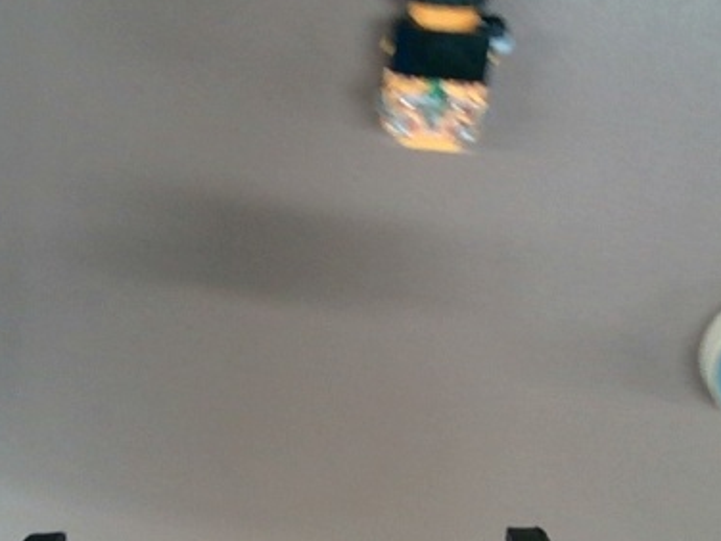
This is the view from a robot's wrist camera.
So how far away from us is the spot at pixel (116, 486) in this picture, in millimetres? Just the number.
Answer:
359
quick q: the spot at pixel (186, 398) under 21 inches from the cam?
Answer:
Yes.
